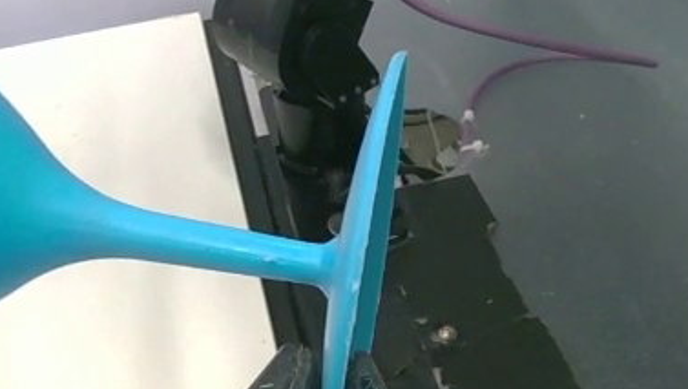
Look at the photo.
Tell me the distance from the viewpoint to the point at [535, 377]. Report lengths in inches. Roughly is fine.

16 in

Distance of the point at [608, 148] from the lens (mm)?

565 mm

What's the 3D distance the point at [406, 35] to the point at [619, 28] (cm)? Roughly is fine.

18 cm

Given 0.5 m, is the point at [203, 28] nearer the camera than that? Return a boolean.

false

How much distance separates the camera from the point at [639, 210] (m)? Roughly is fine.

0.51 m

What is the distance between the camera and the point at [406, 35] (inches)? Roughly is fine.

28 in

